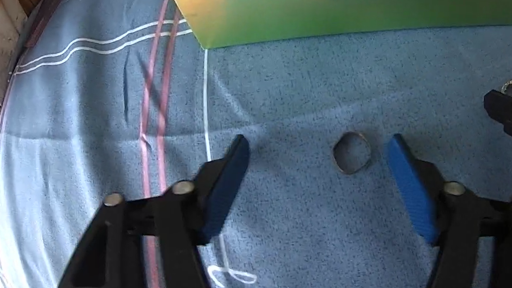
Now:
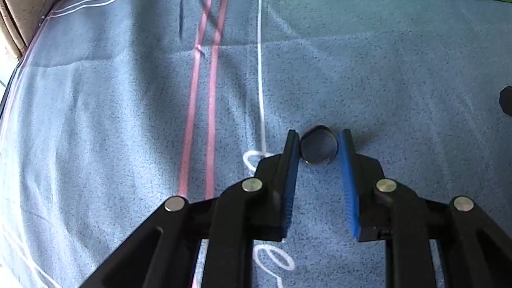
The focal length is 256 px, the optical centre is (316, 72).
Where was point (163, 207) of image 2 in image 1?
on the gripper
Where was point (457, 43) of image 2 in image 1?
[453, 103]
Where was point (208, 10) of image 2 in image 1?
[151, 83]
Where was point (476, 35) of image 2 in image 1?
[477, 85]
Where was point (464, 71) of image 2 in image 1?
[462, 143]
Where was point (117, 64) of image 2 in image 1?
[74, 149]
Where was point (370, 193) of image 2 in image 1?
on the gripper
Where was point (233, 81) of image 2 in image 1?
hidden
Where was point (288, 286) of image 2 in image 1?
out of view
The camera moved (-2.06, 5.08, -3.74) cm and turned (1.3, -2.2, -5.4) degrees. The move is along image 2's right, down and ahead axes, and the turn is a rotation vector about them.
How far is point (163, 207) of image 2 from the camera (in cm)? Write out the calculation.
Same point in image 1: it moves with the camera, so can't triangulate
Depth ≈ 6.1 cm
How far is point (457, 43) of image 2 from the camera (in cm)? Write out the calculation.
Same point in image 1: (453, 103)
Lens distortion: too large to triangulate
Depth ≈ 16.9 cm
